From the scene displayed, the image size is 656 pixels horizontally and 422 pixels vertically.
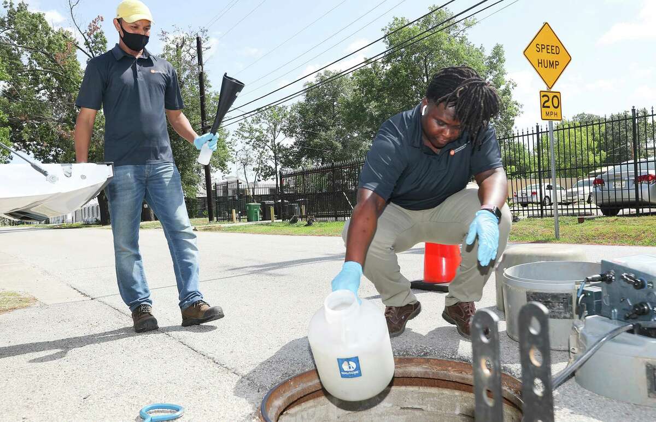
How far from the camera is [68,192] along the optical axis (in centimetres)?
283

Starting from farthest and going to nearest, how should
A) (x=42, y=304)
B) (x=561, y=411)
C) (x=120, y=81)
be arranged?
(x=42, y=304), (x=120, y=81), (x=561, y=411)

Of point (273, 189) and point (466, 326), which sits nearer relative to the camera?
point (466, 326)

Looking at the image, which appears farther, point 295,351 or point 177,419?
point 295,351

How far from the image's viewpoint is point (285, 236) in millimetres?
12742

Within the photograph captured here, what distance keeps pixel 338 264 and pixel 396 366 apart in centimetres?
389

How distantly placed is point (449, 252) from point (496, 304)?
3.21 feet

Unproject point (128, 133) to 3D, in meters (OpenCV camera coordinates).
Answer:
(-1.34, -0.52, 3.32)

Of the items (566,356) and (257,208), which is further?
(257,208)

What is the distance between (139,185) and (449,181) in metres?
2.05

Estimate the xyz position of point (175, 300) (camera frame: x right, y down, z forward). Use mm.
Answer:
(-1386, 813, 4500)

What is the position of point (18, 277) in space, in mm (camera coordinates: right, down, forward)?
(-4207, 906, 6738)

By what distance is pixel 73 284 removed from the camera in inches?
230

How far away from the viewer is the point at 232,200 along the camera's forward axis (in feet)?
97.5

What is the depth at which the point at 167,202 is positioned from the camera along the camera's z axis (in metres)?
3.43

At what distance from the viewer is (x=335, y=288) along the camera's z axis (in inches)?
86.4

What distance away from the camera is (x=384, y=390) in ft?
7.66

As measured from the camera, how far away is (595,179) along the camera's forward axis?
12.2 m

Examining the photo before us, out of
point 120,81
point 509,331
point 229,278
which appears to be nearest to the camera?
point 509,331

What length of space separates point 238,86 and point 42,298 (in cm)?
324

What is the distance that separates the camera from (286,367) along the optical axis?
254cm

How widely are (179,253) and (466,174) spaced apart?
1990mm

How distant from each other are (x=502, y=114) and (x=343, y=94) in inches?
817
